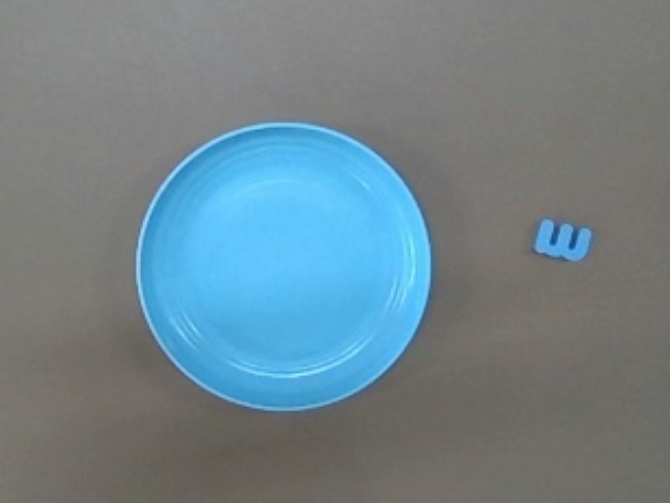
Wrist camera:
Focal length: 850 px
straight-line distance pixel (352, 416) to the blue plate near (284, 266) ... 0.12m.
the blue plate near (284, 266) depth value ... 0.59m.
pixel (227, 295) depth estimate ... 0.59m.
pixel (69, 460) / pixel (438, 464) distance ... 0.27m.
pixel (69, 460) z-depth ... 0.60m.
pixel (394, 240) depth (from camera) ... 0.58m.
